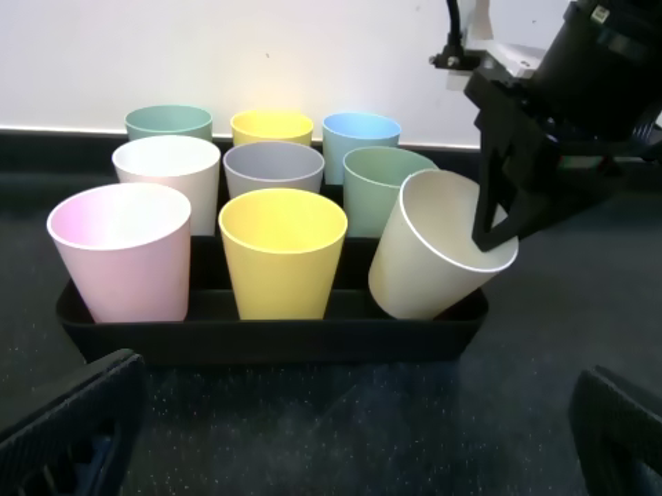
Suppose a robot must pull the pink cup at column 116, row 226, not push it, so it lines up with the image centre. Which side of the pink cup at column 116, row 226 should the gripper hold, right or left? Right
Suppose the frame gets spun around a half turn. Would the yellow cup at column 282, row 225 then be to the right or left of the pink cup at column 116, row 226? Left
